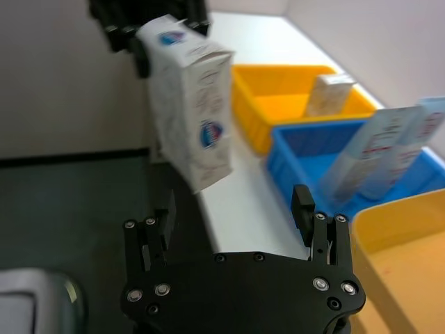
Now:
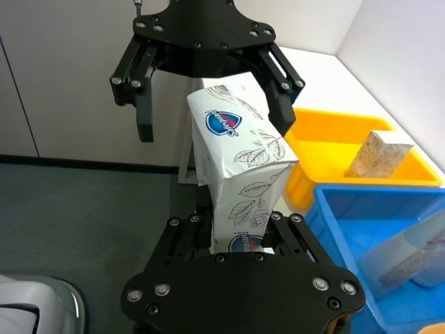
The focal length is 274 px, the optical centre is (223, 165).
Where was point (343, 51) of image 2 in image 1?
[290, 11]
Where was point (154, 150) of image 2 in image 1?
[121, 135]
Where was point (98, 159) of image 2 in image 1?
[64, 153]
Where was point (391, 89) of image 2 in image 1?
[335, 40]
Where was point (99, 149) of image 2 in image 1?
[63, 142]
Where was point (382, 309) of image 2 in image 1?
hidden
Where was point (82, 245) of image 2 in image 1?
[65, 238]
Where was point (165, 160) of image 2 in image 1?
[134, 143]
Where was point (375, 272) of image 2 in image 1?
[329, 190]
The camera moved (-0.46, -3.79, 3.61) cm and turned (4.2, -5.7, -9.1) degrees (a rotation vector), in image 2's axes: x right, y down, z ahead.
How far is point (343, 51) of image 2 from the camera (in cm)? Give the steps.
In image 1: (290, 11)
Lens distortion: small
Without the rotation = (290, 11) rotated by (-4.2, 5.7, 9.1) degrees = (339, 46)
Parallax in y = 46 - 51 = -5 px, too small to triangulate
Depth by eye ~ 93.6 cm
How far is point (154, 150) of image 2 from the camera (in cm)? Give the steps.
In image 1: (121, 135)
Lens distortion: small
Without the rotation = (121, 135) rotated by (-4.2, 5.7, 9.1) degrees = (156, 143)
Parallax in y = 143 - 150 = -7 px, too small to triangulate
Depth by eye ~ 118.4 cm
